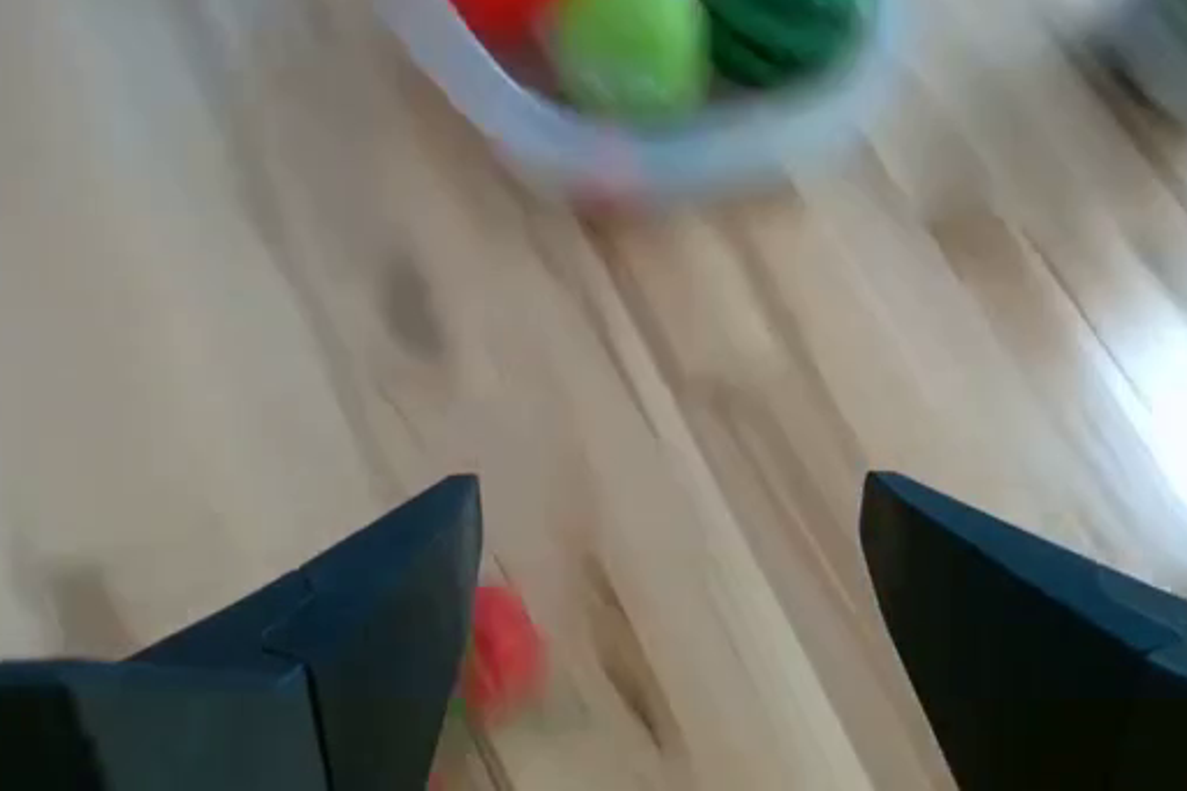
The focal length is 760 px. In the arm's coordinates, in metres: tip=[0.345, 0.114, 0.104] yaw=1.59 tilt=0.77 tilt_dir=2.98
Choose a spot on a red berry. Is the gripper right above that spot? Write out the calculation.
Red berry: pixel (499, 648)
Where the gripper would land: (574, 595)
Error right in the picture ≈ -0.020 m
Error up in the picture ≈ -0.016 m
Picture right, in the arm's axes = (cos(yaw), sin(yaw)) = (cos(1.59), sin(1.59)) = (-0.019, 1.000)
Picture up, in the arm's axes = (-sin(yaw), cos(yaw)) = (-1.000, -0.019)
Move = error right × picture right + error up × picture up = -0.020 × (-0.019, 1.000) + (-0.016) × (-1.000, -0.019) = (0.016, -0.020) m
New position = tip + move = (0.345, 0.114) + (0.016, -0.020) = (0.361, 0.094) m
Distance to move = √(0.016² + (-0.020)²) = 0.026 m
Lined up (within 0.02 m)? 0.026 ≥ 0.02, so no
